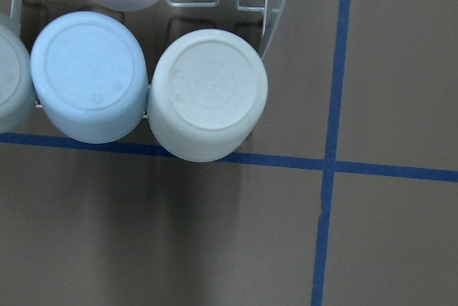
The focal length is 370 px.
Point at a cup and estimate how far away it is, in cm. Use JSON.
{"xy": [87, 59], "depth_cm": 18.9}
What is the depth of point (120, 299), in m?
0.349
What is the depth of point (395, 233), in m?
0.334
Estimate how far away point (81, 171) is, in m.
0.350
